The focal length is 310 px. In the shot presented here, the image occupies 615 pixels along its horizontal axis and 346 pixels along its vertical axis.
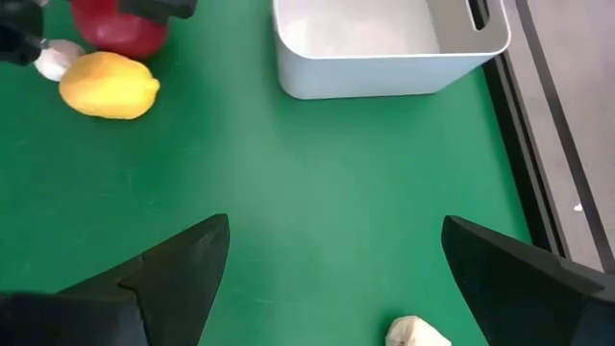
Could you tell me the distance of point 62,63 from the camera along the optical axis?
0.255 metres

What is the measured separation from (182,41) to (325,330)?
291 mm

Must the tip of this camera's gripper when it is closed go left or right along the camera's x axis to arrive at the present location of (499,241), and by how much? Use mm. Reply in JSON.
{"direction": "right", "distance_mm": 41}

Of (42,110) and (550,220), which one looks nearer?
(42,110)

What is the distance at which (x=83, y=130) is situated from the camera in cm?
26.1

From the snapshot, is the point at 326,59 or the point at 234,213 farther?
the point at 234,213

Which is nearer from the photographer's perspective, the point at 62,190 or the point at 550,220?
the point at 62,190

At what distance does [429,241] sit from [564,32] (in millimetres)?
1882

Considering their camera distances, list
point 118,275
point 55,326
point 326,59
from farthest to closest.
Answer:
point 326,59 > point 118,275 > point 55,326

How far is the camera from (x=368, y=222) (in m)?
0.285

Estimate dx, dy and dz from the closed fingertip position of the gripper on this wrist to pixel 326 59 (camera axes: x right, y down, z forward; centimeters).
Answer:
(0.3, -10.2, 11.5)

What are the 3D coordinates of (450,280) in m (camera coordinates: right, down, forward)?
(0.132, 0.097, 0.286)

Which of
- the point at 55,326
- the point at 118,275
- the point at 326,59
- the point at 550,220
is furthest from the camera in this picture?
the point at 550,220

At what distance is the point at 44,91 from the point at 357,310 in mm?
326

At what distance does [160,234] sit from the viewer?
0.253 meters

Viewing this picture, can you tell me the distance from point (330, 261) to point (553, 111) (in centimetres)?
163.7

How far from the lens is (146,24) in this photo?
0.245 meters

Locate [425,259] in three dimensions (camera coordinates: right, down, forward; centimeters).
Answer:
(10.8, 7.9, 28.6)

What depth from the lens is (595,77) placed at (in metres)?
1.505

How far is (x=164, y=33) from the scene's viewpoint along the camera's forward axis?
26.5 cm

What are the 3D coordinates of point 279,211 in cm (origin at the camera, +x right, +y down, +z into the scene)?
(-2.5, 3.3, 27.4)

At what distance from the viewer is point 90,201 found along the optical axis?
249 millimetres

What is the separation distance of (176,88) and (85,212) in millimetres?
128

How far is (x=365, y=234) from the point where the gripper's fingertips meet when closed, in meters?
0.182

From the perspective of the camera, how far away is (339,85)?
0.899 ft

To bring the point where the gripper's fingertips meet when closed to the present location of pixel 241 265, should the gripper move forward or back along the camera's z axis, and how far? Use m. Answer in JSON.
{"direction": "forward", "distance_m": 0.149}

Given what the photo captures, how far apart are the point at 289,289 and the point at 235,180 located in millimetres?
104
